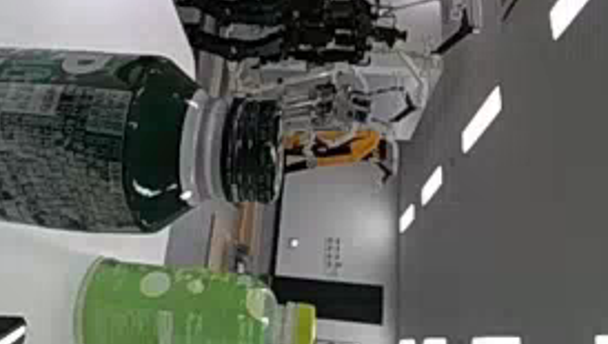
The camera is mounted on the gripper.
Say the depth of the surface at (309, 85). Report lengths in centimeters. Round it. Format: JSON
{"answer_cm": 387}
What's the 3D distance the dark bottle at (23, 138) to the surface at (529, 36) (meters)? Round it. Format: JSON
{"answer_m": 4.47}
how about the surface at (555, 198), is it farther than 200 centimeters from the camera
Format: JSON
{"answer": true}
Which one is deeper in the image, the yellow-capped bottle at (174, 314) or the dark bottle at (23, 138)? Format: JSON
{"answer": "yellow-capped bottle"}
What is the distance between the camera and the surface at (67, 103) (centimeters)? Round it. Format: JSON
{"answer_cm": 15}
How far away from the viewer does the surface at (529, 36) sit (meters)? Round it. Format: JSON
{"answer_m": 4.03}
